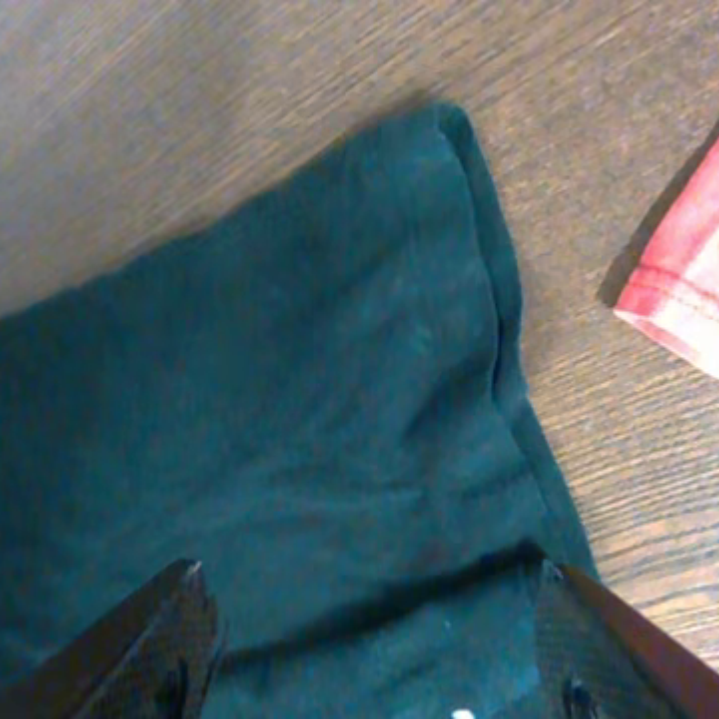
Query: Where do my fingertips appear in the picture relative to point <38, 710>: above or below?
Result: above
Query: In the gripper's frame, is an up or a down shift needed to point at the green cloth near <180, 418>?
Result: down
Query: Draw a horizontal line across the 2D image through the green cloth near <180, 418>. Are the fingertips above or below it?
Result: below
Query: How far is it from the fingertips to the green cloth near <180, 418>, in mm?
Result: 196 mm
